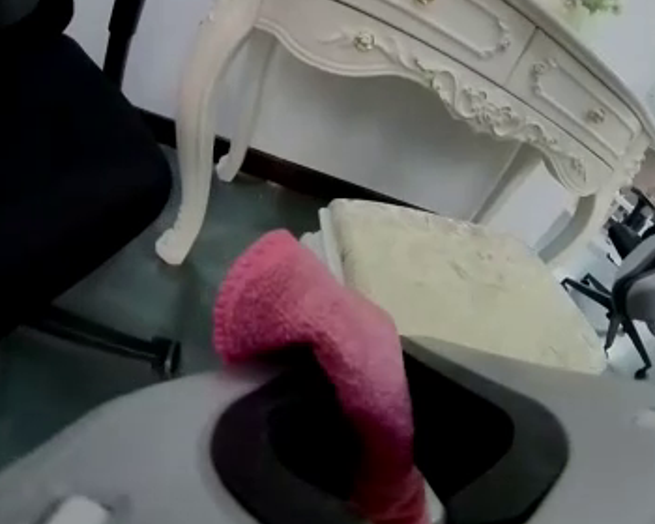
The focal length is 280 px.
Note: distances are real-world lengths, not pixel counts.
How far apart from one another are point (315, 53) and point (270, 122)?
581 millimetres

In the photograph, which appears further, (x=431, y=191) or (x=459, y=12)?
(x=431, y=191)

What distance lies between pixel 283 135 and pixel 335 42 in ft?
1.99

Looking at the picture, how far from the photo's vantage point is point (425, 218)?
0.32m

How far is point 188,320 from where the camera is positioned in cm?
60.0

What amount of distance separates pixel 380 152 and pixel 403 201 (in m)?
0.23

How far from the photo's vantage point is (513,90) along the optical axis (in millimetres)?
355

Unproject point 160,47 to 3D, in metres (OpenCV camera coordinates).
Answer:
(-0.574, -0.642, 0.695)

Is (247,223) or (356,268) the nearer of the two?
(356,268)

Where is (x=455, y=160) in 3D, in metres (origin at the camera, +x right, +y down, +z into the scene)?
(0.463, -0.363, 0.903)

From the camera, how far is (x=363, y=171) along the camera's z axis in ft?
3.17

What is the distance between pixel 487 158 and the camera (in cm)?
88.4

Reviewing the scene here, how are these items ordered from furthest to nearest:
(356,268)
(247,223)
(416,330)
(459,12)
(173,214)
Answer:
1. (247,223)
2. (173,214)
3. (459,12)
4. (356,268)
5. (416,330)

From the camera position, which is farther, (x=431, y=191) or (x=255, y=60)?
(x=431, y=191)

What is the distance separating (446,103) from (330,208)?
28.9 cm

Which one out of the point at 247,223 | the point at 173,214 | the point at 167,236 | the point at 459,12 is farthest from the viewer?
the point at 247,223

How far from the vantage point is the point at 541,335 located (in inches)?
9.44

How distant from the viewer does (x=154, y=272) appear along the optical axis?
2.083 ft

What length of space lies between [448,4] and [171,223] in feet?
2.62

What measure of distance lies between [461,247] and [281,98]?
2.525ft

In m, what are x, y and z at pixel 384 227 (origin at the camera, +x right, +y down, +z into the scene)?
(0.057, -0.034, 0.277)

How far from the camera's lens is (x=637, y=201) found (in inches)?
33.75

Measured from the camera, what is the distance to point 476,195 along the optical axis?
100.4cm
